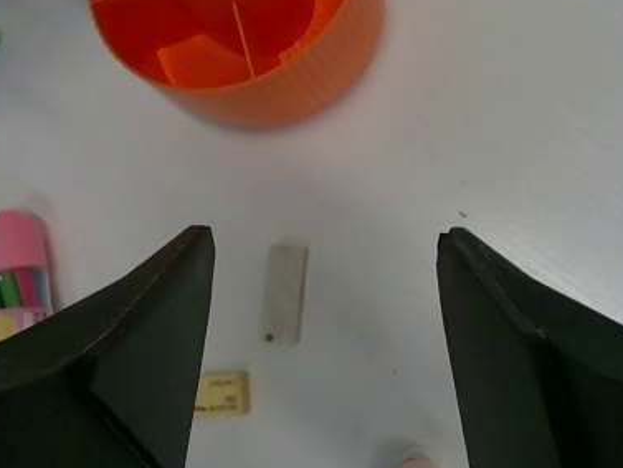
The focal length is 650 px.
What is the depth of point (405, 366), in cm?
34.3
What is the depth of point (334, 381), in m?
0.35
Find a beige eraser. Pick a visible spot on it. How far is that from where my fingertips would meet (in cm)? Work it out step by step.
Where the fingertips would meet: at (323, 243), depth ≈ 14.9 cm
Beige eraser: at (286, 293), depth ≈ 36.0 cm
Forward = object depth - fingertip depth = 36.0 - 14.9 = 21.1 cm
Right of the fingertips ≈ -2.4 cm
Down from the fingertips ≈ 5.9 cm
Straight-line distance = sqrt(forward^2 + right^2 + down^2) = sqrt(21.1^2 + (-2.4)^2 + 5.9^2) = 22.0 cm
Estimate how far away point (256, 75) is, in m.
0.31
